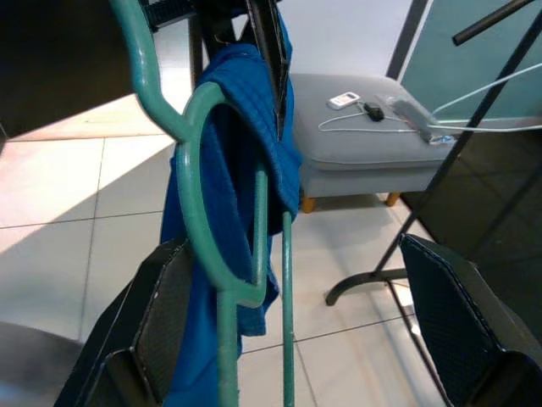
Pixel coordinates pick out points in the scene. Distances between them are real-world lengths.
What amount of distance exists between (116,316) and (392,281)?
1044 millimetres

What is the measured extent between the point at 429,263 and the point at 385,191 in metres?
0.985

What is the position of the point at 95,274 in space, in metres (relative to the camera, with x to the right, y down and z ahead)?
(-0.453, 0.187, 0.877)

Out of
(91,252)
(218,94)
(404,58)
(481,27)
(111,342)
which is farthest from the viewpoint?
(404,58)

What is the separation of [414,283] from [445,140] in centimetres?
104.1

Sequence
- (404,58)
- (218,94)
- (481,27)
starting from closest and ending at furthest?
(218,94)
(481,27)
(404,58)

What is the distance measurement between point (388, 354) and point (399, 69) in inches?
39.76

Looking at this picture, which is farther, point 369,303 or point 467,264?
point 369,303

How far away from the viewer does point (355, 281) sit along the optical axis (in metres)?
0.951

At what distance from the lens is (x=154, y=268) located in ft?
0.270

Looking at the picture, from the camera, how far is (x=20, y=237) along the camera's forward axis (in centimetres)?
90.9

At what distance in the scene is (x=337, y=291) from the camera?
3.079 feet

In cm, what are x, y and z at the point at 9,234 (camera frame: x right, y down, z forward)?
(-70.0, 8.9, 91.2)

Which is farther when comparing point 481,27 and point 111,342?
point 481,27

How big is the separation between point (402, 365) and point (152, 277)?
3.111 ft

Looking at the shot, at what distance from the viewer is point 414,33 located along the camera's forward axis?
122.4 cm

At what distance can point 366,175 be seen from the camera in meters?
0.979

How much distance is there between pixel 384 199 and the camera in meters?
1.311

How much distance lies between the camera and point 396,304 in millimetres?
955

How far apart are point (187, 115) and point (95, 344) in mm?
57

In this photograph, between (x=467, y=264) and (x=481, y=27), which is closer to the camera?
(x=467, y=264)

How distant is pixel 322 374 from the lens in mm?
841

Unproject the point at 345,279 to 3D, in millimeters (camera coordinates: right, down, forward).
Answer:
(202, 218, 959)
